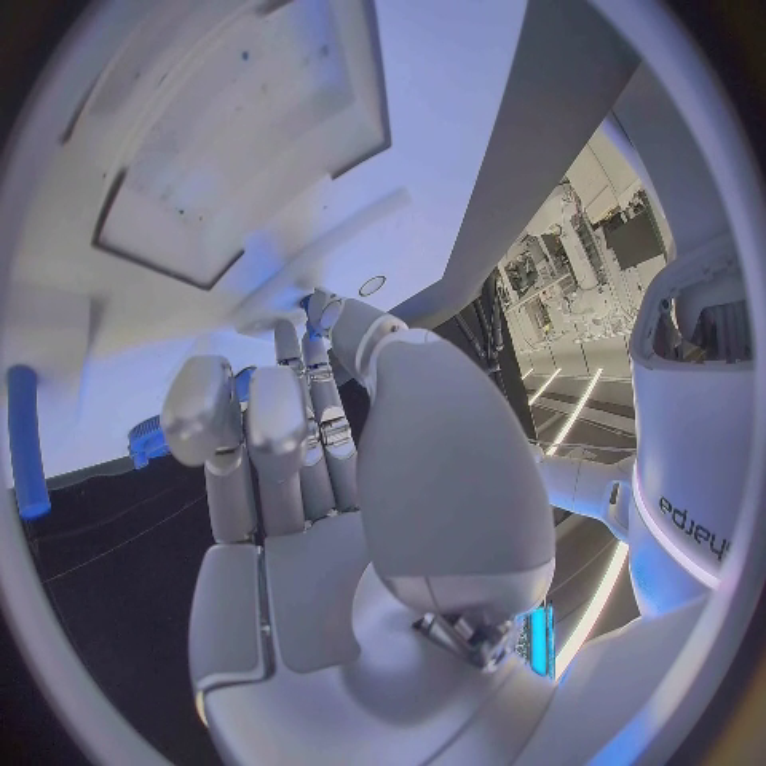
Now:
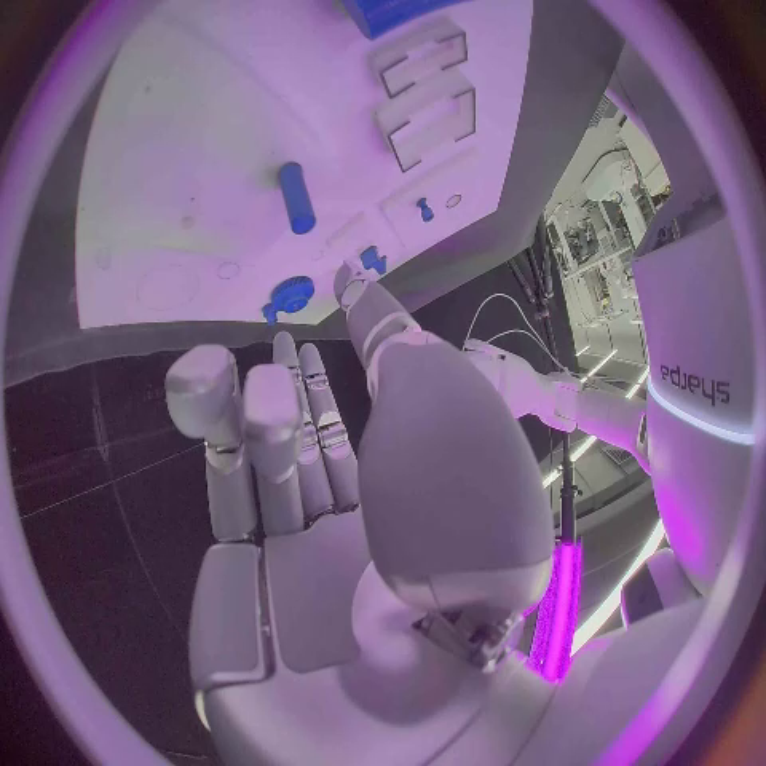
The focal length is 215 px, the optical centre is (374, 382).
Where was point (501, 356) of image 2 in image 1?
hidden
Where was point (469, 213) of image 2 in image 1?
[403, 290]
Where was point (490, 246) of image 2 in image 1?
[434, 311]
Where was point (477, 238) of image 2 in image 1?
[417, 310]
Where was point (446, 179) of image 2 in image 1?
[350, 258]
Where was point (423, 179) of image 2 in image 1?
[301, 268]
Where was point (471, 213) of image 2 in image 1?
[406, 290]
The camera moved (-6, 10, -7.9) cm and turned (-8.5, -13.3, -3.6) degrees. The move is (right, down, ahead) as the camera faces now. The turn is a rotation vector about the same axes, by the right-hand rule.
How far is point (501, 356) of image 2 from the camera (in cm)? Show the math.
Match in image 1: hidden, so can't triangulate
Estimated depth: about 35.8 cm
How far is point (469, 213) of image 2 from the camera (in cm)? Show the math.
Match in image 1: (403, 290)
Lens distortion: too large to triangulate
Estimated depth: about 26.3 cm
